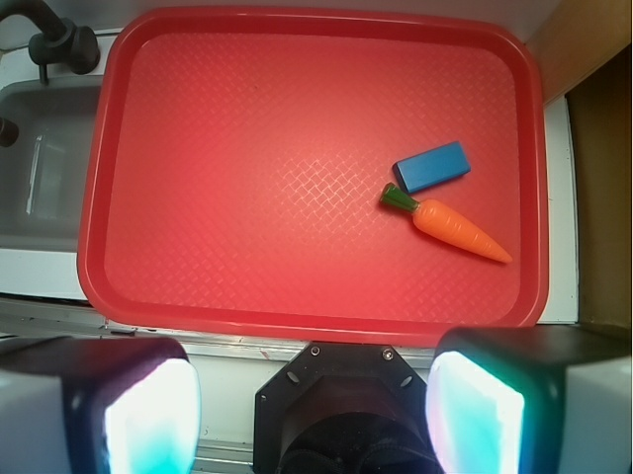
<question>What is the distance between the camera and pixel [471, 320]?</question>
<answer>roughly 28.8 centimeters</answer>
